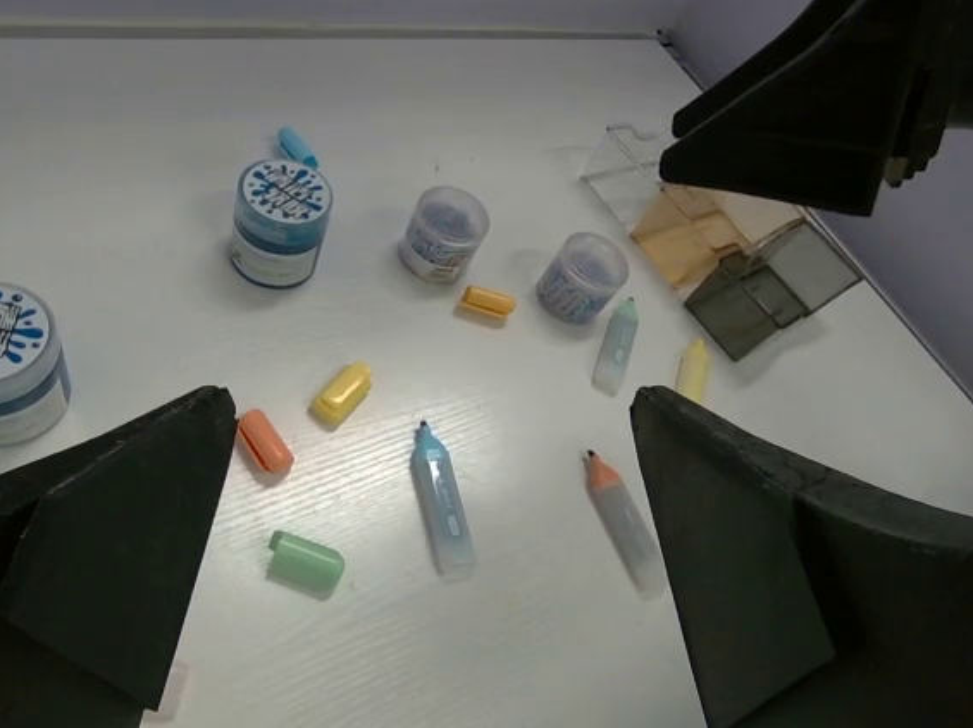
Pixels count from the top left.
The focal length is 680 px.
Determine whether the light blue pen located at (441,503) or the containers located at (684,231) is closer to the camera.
the light blue pen
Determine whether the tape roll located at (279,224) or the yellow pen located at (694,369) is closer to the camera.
the tape roll
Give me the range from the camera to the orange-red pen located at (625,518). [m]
0.465 m
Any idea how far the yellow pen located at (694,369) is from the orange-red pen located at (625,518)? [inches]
6.6 in
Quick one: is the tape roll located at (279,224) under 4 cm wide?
no
